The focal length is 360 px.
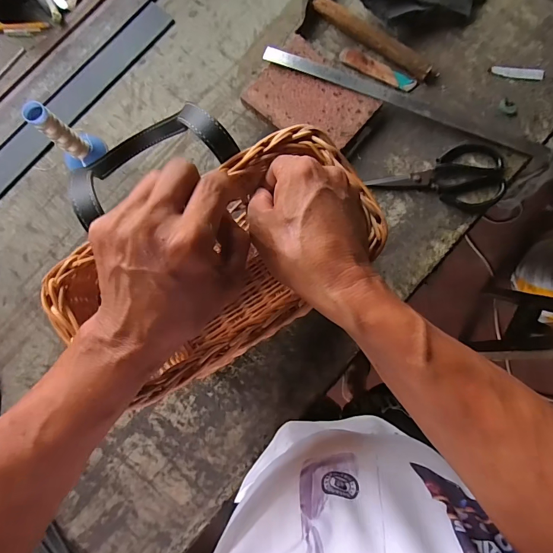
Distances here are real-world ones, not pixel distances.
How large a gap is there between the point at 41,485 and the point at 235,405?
1.093 ft

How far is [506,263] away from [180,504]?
1.413m

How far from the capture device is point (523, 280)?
1.293m

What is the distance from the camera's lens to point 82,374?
214 mm

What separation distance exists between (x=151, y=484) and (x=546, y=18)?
97.6cm

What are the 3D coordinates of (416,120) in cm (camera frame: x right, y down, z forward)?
(22.5, -25.1, 58.0)

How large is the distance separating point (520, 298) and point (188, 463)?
48.40 inches

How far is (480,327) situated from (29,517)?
4.810ft

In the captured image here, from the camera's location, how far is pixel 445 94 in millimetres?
591

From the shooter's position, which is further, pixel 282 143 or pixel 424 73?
pixel 424 73

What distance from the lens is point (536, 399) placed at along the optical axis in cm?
19.8

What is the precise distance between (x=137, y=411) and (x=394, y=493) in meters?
0.405

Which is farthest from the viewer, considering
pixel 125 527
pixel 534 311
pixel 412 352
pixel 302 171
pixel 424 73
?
pixel 534 311

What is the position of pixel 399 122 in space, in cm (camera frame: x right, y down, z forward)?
(19.8, -24.9, 58.1)

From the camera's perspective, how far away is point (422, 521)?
247 mm

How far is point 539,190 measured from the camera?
134.4 cm

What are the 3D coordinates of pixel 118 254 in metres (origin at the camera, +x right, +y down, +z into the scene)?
(-0.087, -0.012, 0.199)

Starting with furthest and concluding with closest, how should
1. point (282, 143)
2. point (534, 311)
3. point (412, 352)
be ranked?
point (534, 311)
point (282, 143)
point (412, 352)

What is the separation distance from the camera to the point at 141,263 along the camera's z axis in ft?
0.638

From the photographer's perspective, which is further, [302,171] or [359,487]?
[359,487]

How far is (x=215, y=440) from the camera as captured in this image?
1.751ft

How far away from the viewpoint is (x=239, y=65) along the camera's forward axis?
0.610 meters

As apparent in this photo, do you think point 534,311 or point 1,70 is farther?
point 534,311
